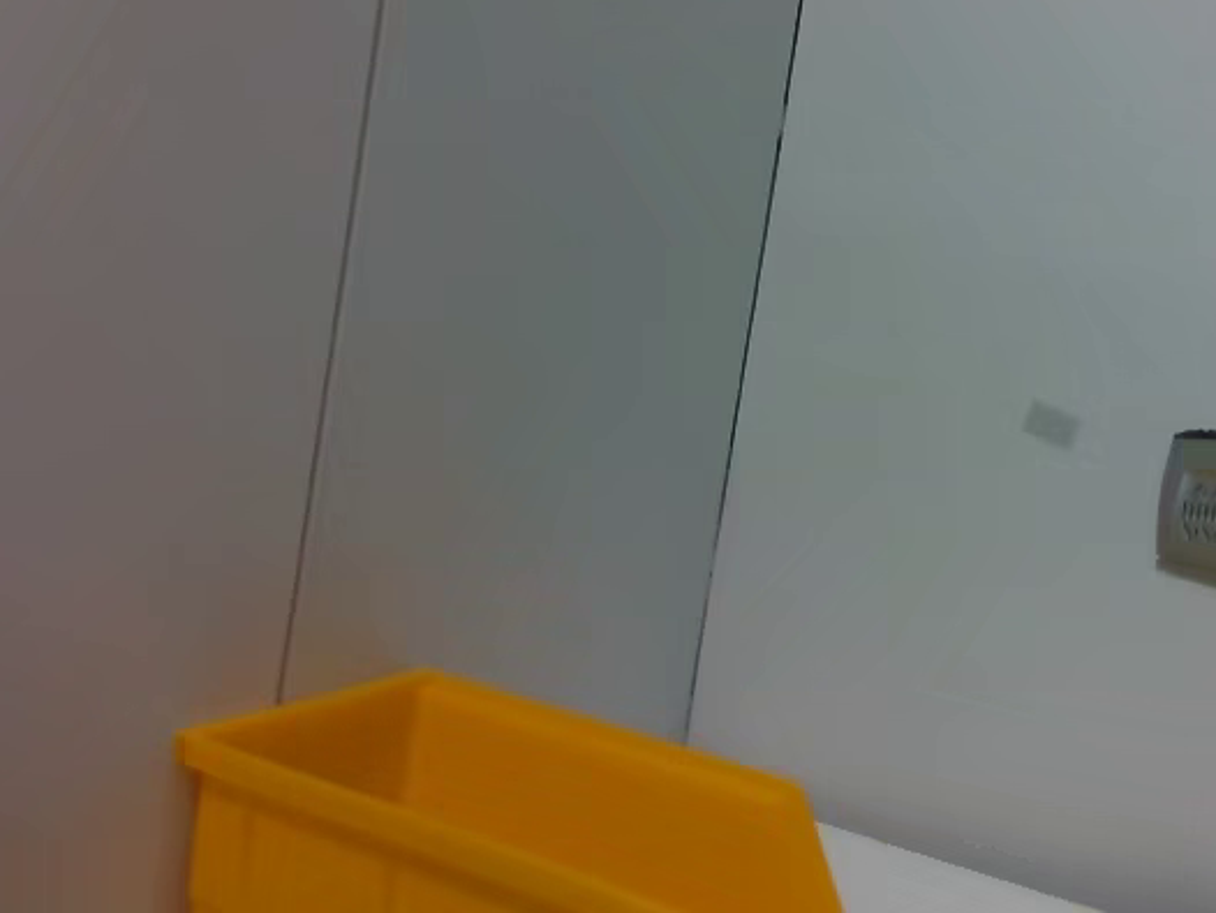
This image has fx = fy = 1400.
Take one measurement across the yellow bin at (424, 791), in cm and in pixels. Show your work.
Physical size ≈ 21.8 cm
Edge pixels: (199, 791), (801, 791)
Apparent size = 801 - 199 = 602 px
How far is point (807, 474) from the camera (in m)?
0.925
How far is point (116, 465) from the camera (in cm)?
45.6
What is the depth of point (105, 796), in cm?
47.3
